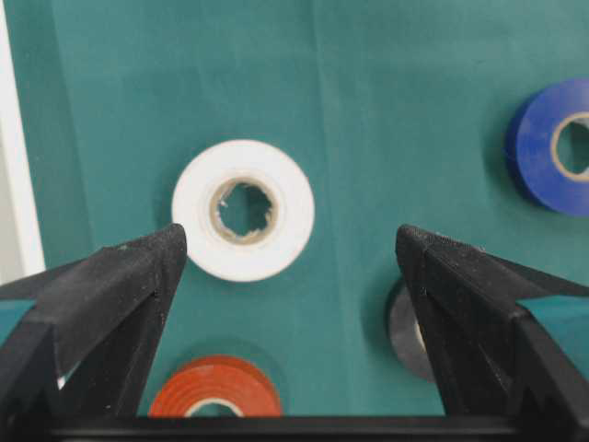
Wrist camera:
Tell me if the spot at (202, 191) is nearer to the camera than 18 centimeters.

no

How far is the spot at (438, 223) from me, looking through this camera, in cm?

33.7 centimeters

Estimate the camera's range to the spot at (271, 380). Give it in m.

0.341 meters

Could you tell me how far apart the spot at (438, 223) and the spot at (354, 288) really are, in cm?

6.1 centimeters

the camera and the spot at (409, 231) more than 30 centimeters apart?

no

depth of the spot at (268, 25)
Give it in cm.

33.0 centimeters

